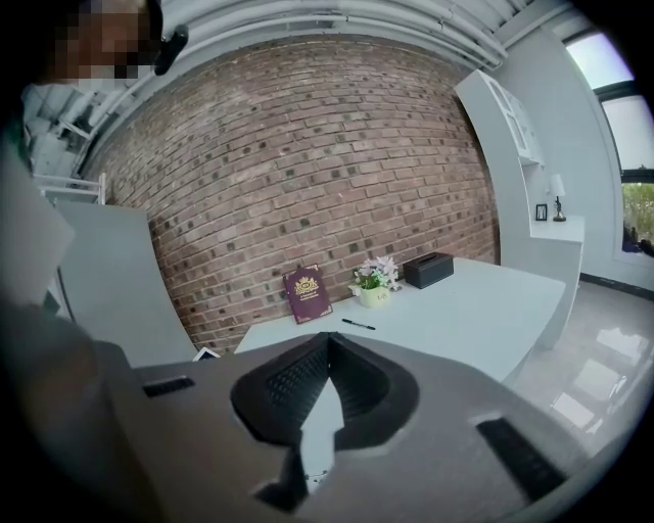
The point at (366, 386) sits 6.5 centimetres from the camera.
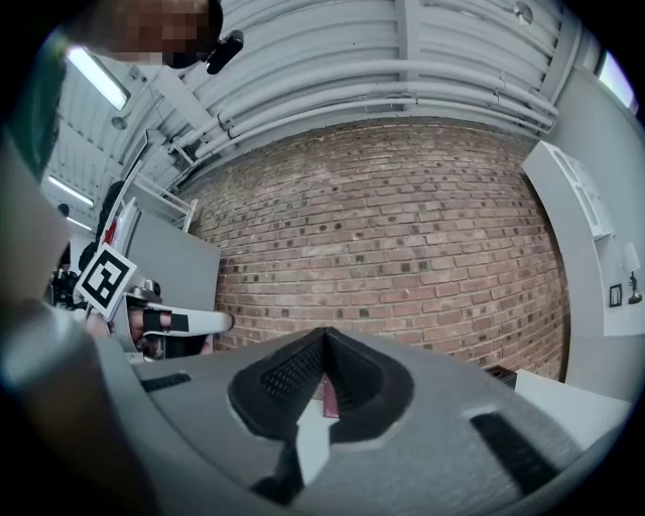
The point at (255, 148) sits 125.0 centimetres from the camera.
